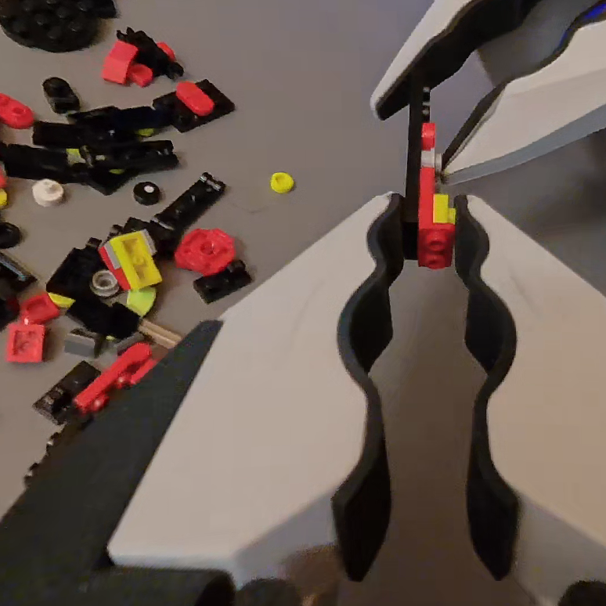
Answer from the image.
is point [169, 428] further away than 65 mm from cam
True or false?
true
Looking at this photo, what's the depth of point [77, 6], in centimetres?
approximately 25.3 cm
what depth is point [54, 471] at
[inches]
approximately 3.2 in
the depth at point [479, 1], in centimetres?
approximately 15.7 cm
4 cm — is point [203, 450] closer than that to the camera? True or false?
false
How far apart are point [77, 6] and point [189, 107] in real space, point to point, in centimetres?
approximately 5.8 cm
